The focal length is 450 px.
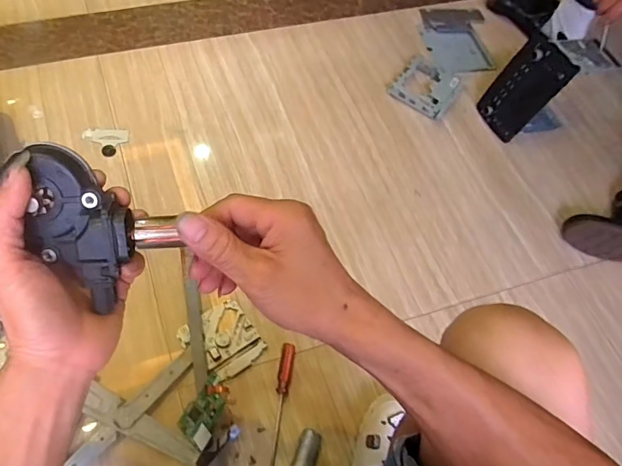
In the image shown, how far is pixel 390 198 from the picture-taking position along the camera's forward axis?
3.147ft

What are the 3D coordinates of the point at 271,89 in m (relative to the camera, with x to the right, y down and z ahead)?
(-0.096, -0.326, 1.019)

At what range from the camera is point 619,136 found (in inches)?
42.41

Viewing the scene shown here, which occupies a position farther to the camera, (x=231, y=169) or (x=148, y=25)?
(x=148, y=25)

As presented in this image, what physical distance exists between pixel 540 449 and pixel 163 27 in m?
1.073

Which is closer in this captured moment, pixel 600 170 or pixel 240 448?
pixel 240 448

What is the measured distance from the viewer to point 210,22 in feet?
3.495

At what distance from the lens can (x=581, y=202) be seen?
40.03 inches

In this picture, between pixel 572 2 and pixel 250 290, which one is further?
pixel 572 2

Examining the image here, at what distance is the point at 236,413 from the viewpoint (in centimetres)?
71.4

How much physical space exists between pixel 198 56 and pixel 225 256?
88.0 centimetres

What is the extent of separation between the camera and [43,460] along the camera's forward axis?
245 millimetres

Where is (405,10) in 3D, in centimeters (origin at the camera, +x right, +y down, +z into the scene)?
(22.2, -55.5, 118.2)

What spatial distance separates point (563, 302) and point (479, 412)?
2.308 feet

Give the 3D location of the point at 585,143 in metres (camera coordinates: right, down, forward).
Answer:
(0.570, -0.193, 1.085)

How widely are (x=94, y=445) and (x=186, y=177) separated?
0.501 m

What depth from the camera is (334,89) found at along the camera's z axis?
1054 millimetres

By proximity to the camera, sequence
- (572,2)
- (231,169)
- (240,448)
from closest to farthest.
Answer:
(240,448)
(231,169)
(572,2)

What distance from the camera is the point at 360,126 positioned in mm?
1016

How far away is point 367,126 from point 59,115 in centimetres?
65.8

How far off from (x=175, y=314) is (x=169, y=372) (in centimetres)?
9.8

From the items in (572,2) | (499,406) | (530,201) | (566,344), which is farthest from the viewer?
(572,2)

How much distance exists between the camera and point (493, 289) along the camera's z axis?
911 millimetres
